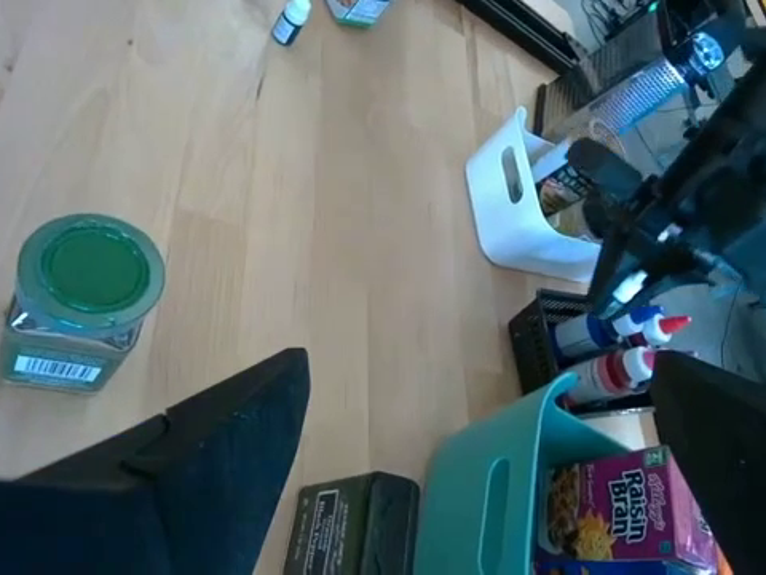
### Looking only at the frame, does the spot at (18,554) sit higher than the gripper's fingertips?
No.

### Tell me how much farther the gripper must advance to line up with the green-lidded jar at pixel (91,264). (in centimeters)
7.7cm.

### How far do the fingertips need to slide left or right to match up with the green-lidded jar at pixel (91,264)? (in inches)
Left 5.2in.

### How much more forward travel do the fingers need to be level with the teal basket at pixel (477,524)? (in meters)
0.127m.

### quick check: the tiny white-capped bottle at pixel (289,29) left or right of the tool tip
Left.

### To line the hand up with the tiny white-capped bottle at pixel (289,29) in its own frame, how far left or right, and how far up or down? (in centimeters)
Left 13.3cm; up 10.3cm.

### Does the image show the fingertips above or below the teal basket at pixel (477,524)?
Above.

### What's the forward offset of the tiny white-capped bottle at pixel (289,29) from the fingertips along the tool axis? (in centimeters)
37.2cm.

